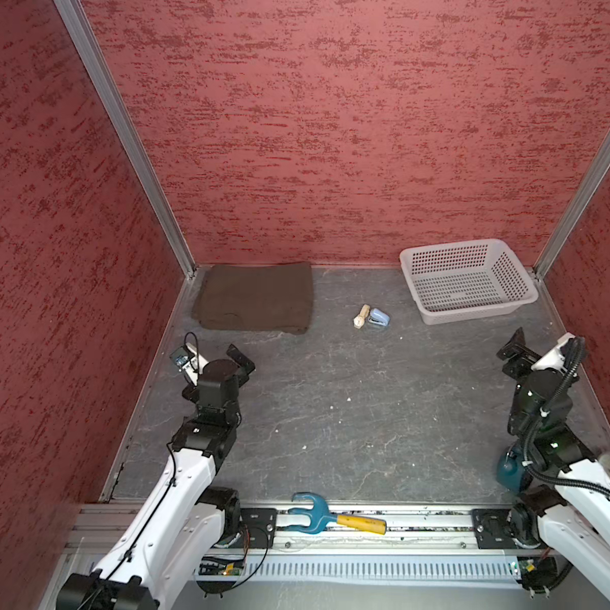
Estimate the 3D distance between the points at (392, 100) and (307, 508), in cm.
92.8
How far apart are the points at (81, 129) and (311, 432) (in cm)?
83.2
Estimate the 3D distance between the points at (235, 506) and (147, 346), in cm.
56.2
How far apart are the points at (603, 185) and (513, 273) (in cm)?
31.7
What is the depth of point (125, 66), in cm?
80.6
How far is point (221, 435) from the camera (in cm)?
59.5
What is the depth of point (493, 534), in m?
0.74
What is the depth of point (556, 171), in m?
1.00
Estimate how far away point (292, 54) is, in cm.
77.9
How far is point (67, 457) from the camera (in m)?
0.73
